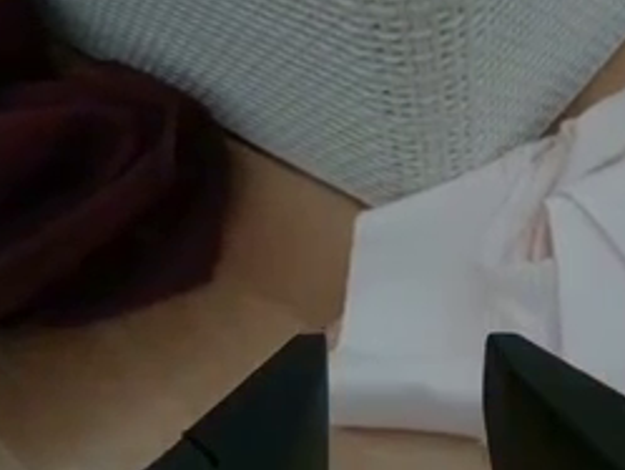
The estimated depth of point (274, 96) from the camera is 26.1 cm.
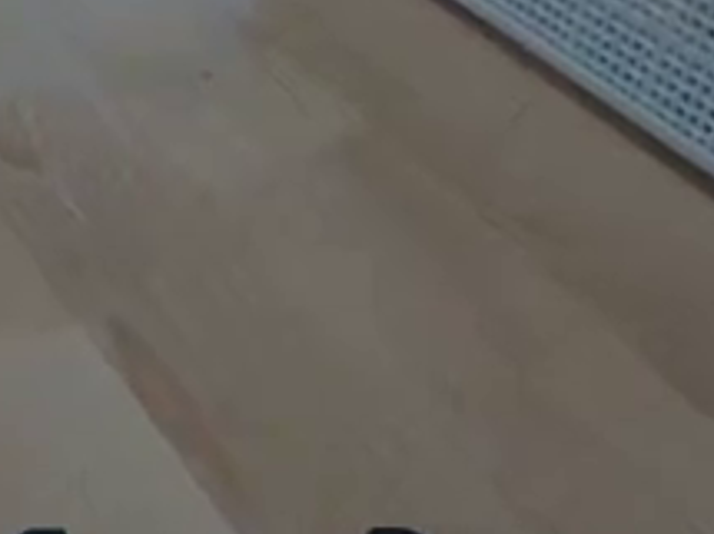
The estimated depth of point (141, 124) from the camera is 26.0 cm.
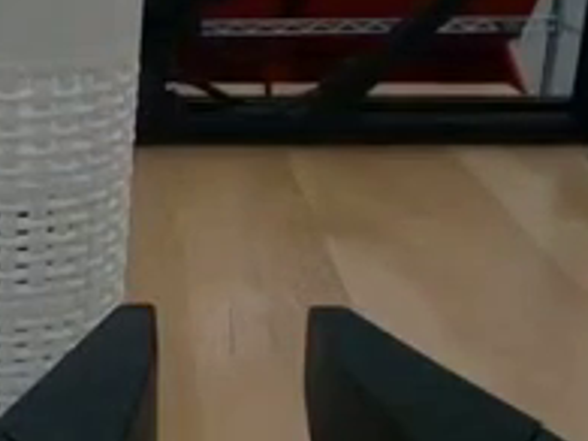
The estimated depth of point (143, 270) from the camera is 54.4 cm.
